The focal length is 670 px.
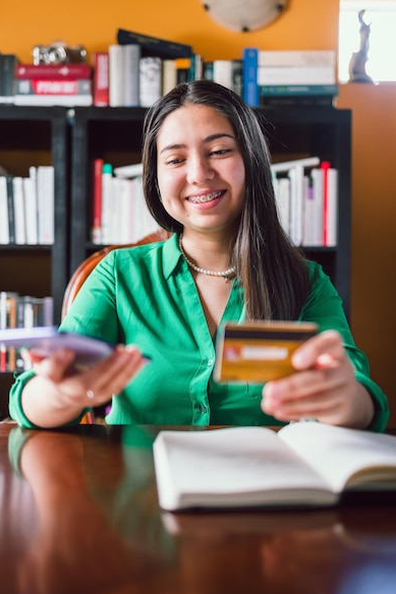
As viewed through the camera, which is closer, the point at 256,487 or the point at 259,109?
the point at 256,487

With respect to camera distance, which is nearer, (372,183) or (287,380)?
(287,380)

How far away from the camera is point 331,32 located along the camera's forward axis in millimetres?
2686

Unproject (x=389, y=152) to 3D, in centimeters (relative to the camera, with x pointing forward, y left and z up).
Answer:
(272, -77, 59)

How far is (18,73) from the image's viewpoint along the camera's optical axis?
2.39m

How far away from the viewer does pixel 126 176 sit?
2438 mm

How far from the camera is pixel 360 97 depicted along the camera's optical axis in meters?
2.71

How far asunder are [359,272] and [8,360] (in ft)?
4.64

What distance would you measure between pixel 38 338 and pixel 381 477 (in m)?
0.37

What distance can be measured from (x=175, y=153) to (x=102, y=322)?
36 cm

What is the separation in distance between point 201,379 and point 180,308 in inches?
7.2

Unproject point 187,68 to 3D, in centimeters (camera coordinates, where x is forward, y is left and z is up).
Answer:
(245, 4, 84)

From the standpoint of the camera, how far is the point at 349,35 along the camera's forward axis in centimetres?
284

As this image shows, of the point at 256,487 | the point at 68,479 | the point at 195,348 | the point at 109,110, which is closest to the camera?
the point at 256,487

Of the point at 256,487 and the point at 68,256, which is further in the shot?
the point at 68,256

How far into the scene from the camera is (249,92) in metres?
2.40

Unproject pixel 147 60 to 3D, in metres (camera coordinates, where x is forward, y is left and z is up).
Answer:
(2.41, 0.18, 0.85)

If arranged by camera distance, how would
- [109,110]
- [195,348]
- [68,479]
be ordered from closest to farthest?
[68,479] < [195,348] < [109,110]

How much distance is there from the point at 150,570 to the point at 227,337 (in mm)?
241

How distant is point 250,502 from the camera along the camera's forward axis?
0.61 m

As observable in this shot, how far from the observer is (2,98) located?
2437 millimetres

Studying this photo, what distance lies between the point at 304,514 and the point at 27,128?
6.98ft

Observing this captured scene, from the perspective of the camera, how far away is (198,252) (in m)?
1.40
